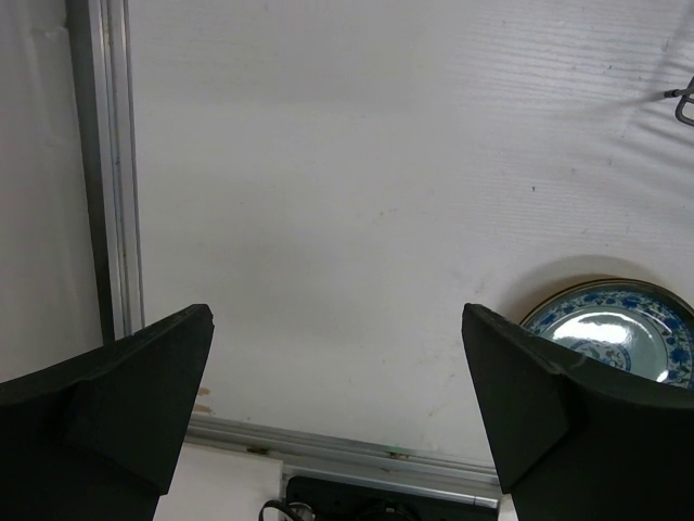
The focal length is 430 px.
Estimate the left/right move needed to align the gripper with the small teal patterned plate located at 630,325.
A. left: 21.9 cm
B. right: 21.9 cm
B
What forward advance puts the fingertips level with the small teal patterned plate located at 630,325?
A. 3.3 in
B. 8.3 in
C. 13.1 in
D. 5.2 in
A
